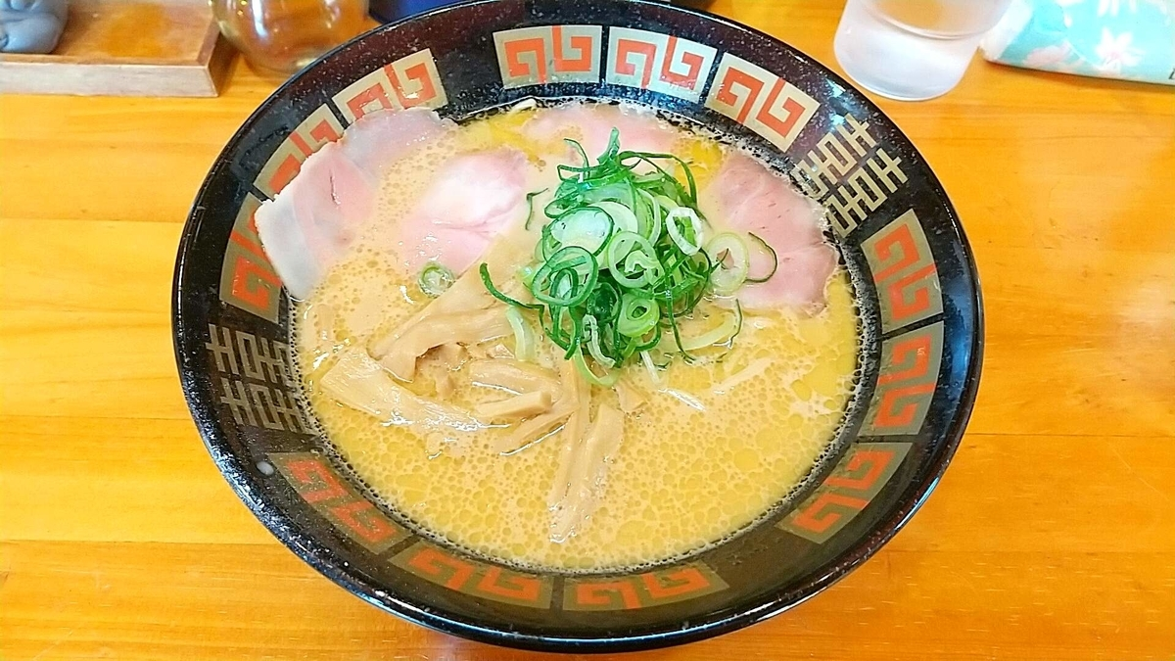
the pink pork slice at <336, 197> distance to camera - 28 centimetres
